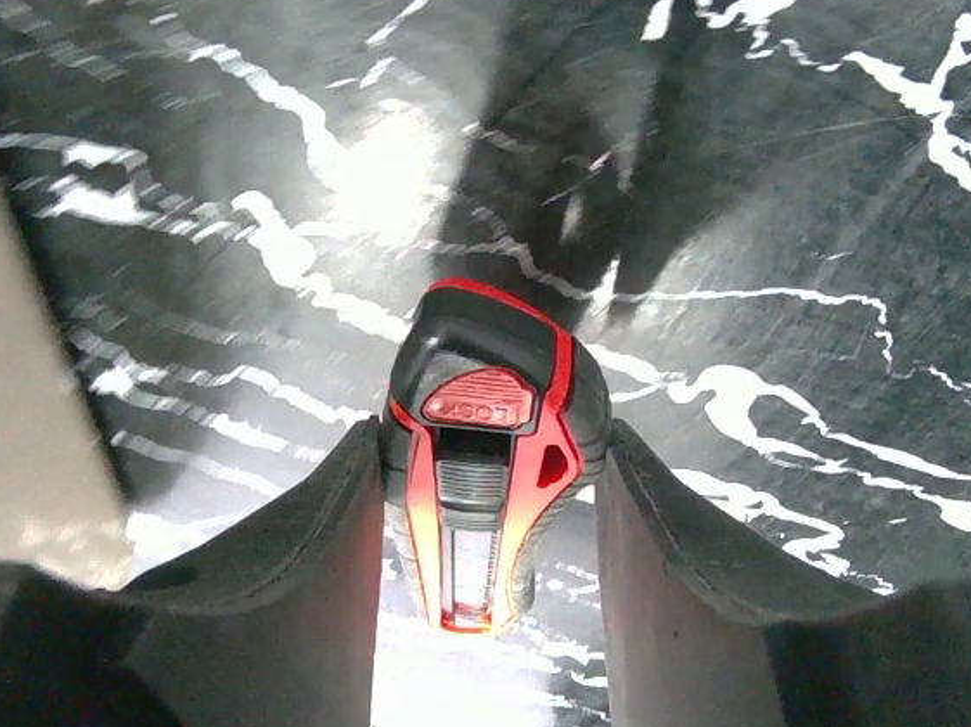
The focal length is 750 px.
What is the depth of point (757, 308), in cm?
14.5
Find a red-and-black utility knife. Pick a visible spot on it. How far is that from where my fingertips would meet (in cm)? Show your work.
Where the fingertips would meet: pixel (497, 438), depth ≈ 14.9 cm
Red-and-black utility knife: pixel (497, 416), depth ≈ 11.7 cm
Forward = object depth - fingertip depth = 11.7 - 14.9 = -3.2 cm
Right of the fingertips ≈ 0.0 cm
Down from the fingertips ≈ -0.7 cm
Total distance = √(forward² + right² + down²) = √((-3.2)² + 0.0² + (-0.7)²) = 3.3 cm
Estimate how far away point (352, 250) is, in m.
0.150
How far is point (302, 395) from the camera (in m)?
0.190
